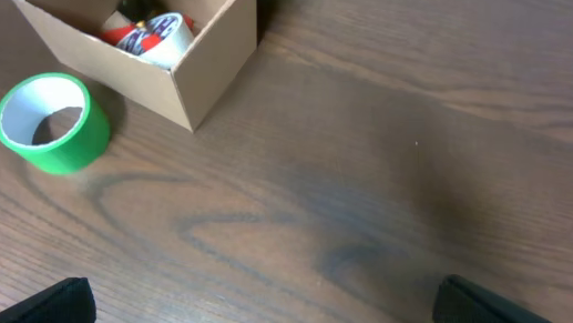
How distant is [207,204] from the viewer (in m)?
0.34

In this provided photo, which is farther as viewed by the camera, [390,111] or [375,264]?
[390,111]

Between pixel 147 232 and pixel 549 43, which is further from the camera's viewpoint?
pixel 549 43

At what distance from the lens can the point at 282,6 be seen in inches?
18.12

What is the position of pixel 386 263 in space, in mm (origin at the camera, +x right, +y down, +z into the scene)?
(90, 93, 330)

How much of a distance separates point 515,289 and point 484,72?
240mm

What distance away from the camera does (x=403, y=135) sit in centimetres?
38.8

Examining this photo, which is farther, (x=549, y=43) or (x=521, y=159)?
(x=549, y=43)

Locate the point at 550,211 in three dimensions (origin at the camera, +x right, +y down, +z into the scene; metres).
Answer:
(0.254, 0.048, 0.361)

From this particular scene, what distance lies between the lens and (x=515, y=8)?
47.8cm

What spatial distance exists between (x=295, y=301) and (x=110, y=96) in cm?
29.2

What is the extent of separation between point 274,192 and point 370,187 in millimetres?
95

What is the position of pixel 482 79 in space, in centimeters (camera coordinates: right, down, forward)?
(22.3, -9.3, 42.6)

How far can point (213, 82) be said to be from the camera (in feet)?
1.19

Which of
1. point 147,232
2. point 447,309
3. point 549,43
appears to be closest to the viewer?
point 447,309

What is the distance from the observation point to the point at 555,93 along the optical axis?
42.3cm

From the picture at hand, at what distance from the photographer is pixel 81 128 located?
0.32 metres

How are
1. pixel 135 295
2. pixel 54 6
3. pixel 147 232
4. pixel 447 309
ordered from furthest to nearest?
pixel 54 6
pixel 147 232
pixel 135 295
pixel 447 309

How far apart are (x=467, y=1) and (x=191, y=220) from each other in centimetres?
43.7

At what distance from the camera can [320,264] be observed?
32.5 cm

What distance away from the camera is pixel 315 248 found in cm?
33.1

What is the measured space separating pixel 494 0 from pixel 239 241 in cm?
44.4

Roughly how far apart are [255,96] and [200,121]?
0.224 ft
